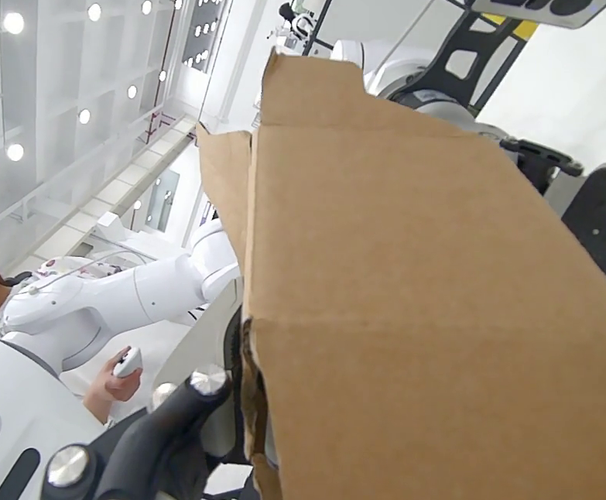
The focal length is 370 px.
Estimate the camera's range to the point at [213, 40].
approximately 5.966 meters
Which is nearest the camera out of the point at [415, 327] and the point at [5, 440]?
the point at [415, 327]
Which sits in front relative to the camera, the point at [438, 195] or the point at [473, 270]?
the point at [473, 270]
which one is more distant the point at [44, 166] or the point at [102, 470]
the point at [44, 166]
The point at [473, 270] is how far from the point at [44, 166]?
approximately 5.937 meters
